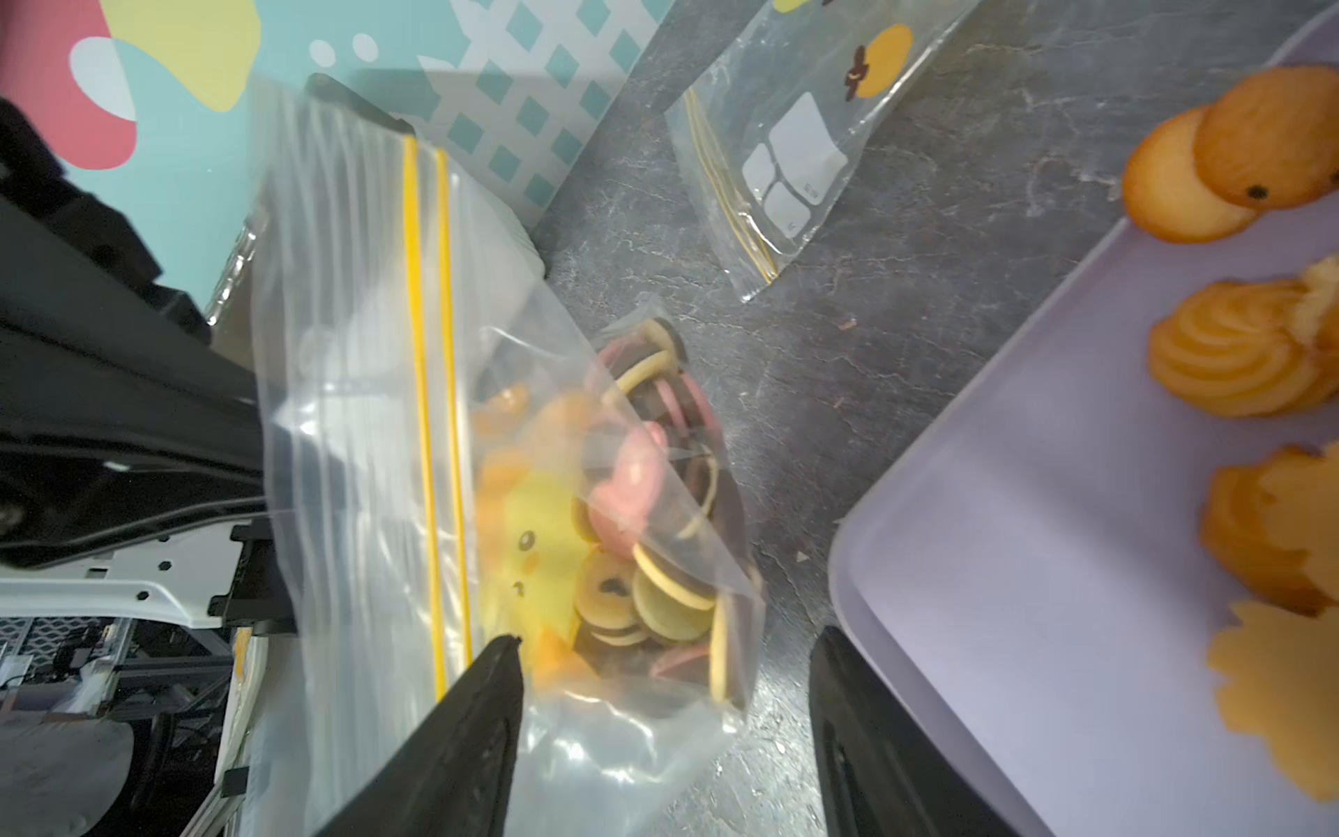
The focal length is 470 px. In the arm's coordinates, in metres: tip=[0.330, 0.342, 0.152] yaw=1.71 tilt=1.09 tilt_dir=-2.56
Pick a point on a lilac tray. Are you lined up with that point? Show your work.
Lilac tray: pixel (1029, 588)
Where the gripper would land if lowered vertically: (879, 666)
Gap right in the image ≈ 0.058 m
Gap up in the image ≈ 0.024 m
Image right, in the arm's axes = (cos(yaw), sin(yaw)) = (cos(1.71), sin(1.71)) = (-0.139, 0.990)
Image up, in the arm's axes = (-sin(yaw), cos(yaw)) = (-0.990, -0.139)
Move = gap right × image right + gap up × image up = 0.058 × (-0.139, 0.990) + 0.024 × (-0.990, -0.139) = (-0.032, 0.054) m
New position = tip + move = (0.330, 0.342) + (-0.032, 0.054) = (0.298, 0.396) m
Length of the move = √((-0.032)² + 0.054²) = 0.063 m
Lined up (within 0.02 m)? 0.063 ≥ 0.02, so no
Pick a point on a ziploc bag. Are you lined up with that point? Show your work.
Ziploc bag: pixel (778, 114)
Where the gripper would land if lowered vertically: (879, 666)
Gap right in the image ≈ 0.010 m (as if seen from straight overhead; perspective puts the point's pixel left of the landing spot)
Gap up in the image ≈ 0.264 m
Image right, in the arm's axes = (cos(yaw), sin(yaw)) = (cos(1.71), sin(1.71)) = (-0.139, 0.990)
Image up, in the arm's axes = (-sin(yaw), cos(yaw)) = (-0.990, -0.139)
Move = gap right × image right + gap up × image up = 0.010 × (-0.139, 0.990) + 0.264 × (-0.990, -0.139) = (-0.263, -0.027) m
New position = tip + move = (0.330, 0.342) + (-0.263, -0.027) = (0.067, 0.315) m
Length of the move = √((-0.263)² + (-0.027)²) = 0.264 m
Lined up (within 0.02 m)? 0.264 ≥ 0.02, so no
